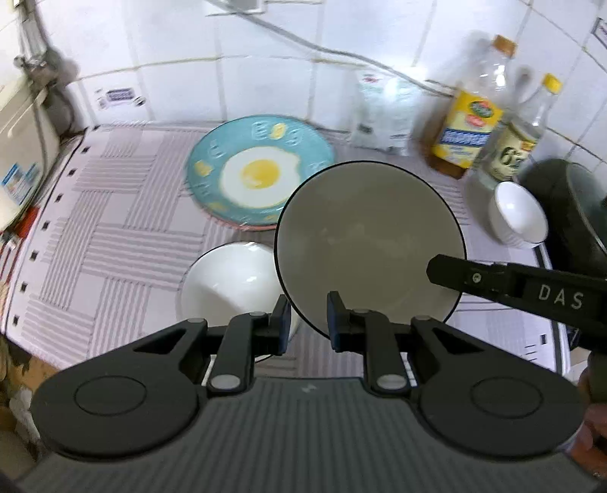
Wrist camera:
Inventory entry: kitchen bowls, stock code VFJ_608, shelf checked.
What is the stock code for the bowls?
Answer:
VFJ_608
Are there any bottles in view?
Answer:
Yes, there are bottles near the tiled wall.
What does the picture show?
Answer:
A black gripper reaches over a cloth-covered kitchen counter with a round grey item, a decorated plate, white bowls, bottles and a dark pot.
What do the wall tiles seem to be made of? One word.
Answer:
Ceramic
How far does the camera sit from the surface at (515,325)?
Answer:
0.332 meters
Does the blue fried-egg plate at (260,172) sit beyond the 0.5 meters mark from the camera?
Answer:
nope
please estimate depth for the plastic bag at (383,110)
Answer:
0.388 meters
